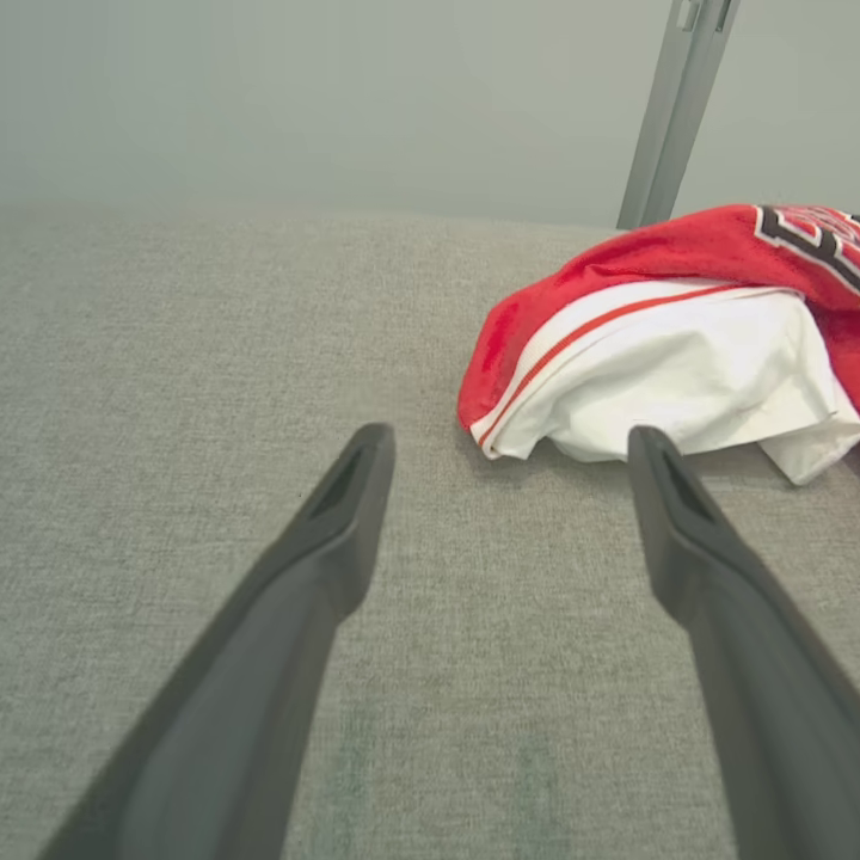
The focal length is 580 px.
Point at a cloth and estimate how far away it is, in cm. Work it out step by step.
Position in the image: (686, 356)
Opposite edges: (519, 363), (842, 389)
Apparent span = √((842 - 519)² + (389 - 363)²) = 324 px
Physical span ≈ 11.8 cm
Distance from the camera = focal length × physical span / apparent span = 580 × 11.8 / 324 = 21.1 cm
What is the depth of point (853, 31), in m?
0.575
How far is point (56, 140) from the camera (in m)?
0.549
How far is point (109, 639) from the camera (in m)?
0.159
